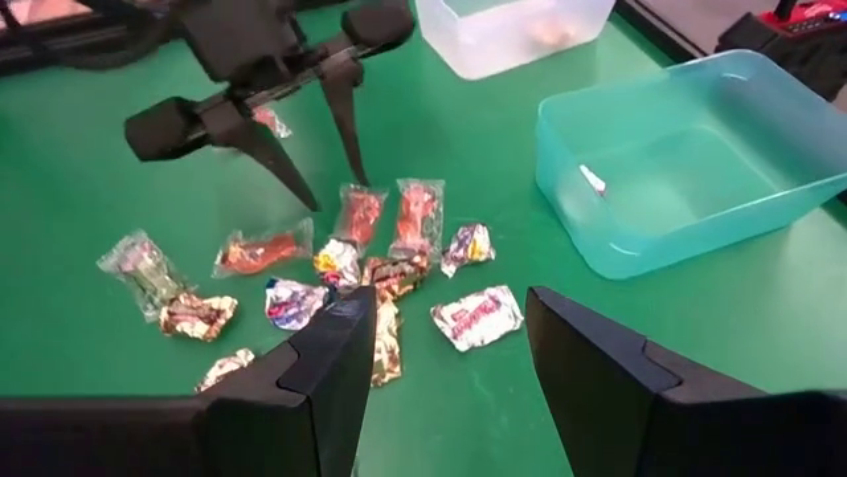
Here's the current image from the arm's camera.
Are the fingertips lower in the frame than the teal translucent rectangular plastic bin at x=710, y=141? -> Yes.
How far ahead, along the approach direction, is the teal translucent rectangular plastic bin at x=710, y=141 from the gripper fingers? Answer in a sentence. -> Ignoring sideways offset, the teal translucent rectangular plastic bin at x=710, y=141 is ahead of the fingertips along the tool axis by 267 millimetres.
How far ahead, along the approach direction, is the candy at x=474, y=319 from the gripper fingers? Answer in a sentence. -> Ignoring sideways offset, the candy at x=474, y=319 is ahead of the fingertips along the tool axis by 141 millimetres.
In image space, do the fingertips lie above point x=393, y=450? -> Yes.
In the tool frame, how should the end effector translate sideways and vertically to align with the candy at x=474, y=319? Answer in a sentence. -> The in-plane displacement from the gripper axis to the candy at x=474, y=319 amounts to 22 millimetres to the right and 88 millimetres down.
